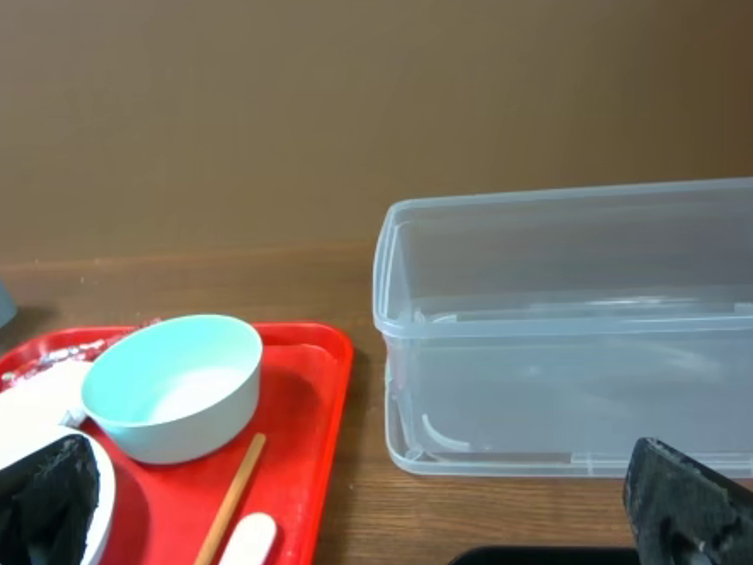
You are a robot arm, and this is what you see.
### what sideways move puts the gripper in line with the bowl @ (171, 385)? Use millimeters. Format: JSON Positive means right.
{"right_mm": -141}

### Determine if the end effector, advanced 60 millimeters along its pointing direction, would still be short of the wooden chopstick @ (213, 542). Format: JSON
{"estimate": true}

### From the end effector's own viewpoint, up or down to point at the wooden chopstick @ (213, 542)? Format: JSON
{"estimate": "down"}

